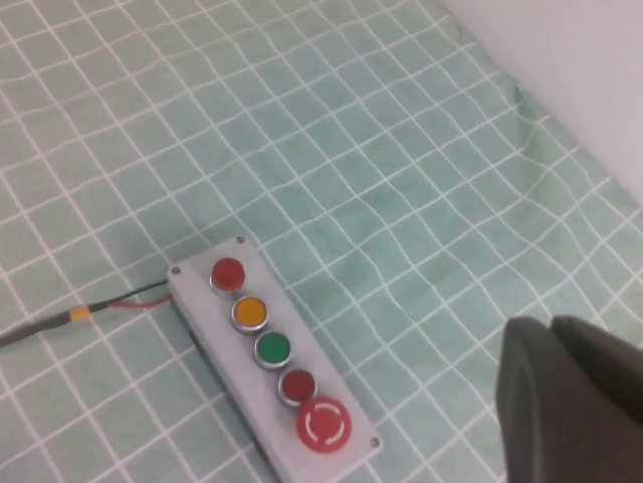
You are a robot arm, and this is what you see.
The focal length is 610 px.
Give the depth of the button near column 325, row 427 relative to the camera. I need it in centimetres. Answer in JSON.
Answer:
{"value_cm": 43}
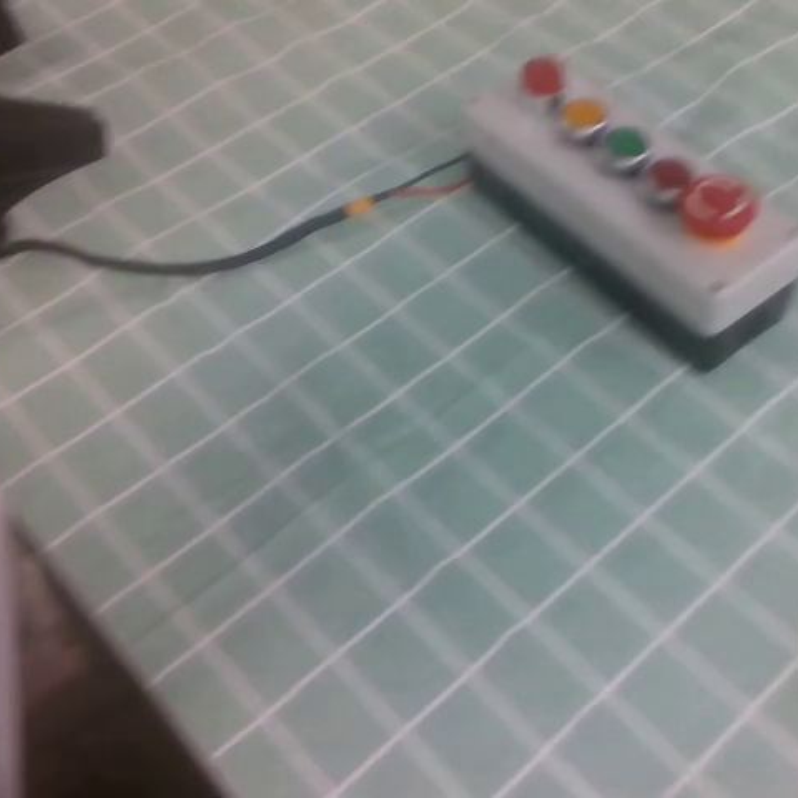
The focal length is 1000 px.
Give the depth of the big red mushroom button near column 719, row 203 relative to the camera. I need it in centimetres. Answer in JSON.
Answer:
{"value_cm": 50}
